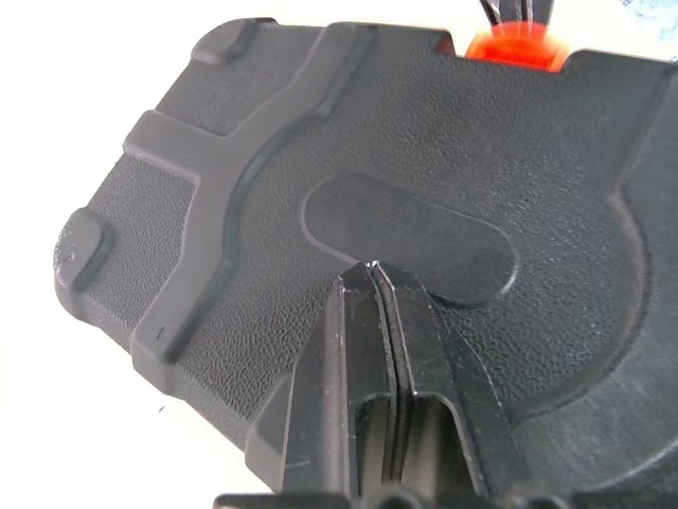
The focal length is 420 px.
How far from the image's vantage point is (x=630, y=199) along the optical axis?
0.332ft

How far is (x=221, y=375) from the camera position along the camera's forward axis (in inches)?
4.71

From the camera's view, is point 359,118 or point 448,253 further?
point 359,118

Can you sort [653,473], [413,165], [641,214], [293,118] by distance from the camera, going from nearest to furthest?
1. [653,473]
2. [641,214]
3. [413,165]
4. [293,118]

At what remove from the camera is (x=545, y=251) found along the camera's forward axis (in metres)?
0.10

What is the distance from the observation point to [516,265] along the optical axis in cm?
10.0

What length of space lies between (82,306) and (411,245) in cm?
13.0

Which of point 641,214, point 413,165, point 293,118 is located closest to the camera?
point 641,214

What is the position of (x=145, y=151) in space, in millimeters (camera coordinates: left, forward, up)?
(83, 179, 45)

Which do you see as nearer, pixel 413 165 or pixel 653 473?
pixel 653 473

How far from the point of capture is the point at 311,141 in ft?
0.47

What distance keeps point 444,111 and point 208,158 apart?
8.9cm

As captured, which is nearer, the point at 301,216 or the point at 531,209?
the point at 531,209

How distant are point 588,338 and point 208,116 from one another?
158 mm

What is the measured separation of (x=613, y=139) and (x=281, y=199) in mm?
96

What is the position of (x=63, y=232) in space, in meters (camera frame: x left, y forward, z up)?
(0.115, 0.173, 0.010)

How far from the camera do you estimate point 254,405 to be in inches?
4.40

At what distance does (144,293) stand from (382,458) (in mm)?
114

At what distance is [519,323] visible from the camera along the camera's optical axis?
94mm

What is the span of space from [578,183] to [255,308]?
93mm

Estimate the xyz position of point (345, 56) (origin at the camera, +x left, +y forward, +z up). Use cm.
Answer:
(-0.2, 15.3, 7.3)

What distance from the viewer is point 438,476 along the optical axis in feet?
0.20

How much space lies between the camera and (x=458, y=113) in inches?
4.99
